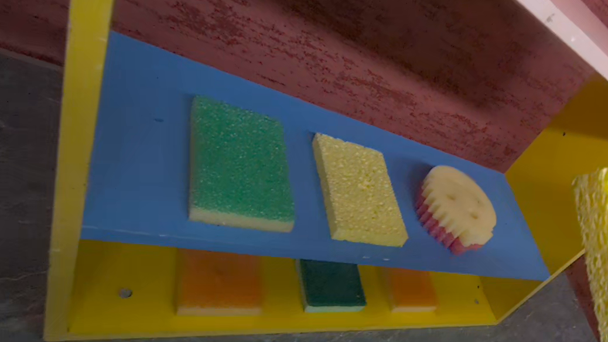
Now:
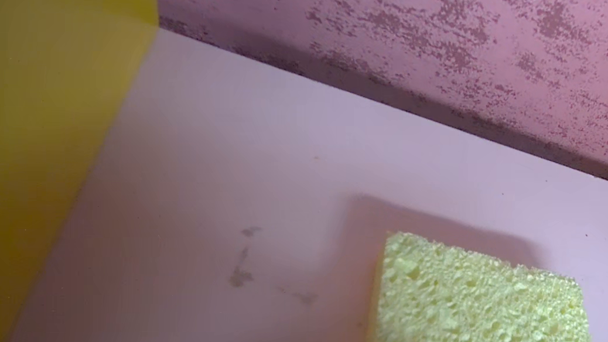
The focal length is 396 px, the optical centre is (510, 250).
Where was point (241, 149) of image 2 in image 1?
out of view
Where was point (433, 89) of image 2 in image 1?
out of view
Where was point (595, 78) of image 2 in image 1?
out of view
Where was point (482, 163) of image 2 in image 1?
out of view
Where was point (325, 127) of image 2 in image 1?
out of view
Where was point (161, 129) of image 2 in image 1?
out of view
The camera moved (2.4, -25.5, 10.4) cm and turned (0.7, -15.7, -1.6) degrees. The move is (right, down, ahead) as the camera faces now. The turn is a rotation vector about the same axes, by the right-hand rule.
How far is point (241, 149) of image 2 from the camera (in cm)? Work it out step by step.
Match in image 1: out of view, so can't triangulate
Depth ≈ 13.1 cm
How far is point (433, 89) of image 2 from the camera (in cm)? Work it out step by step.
Match in image 1: out of view, so can't triangulate
Depth ≈ 32.7 cm
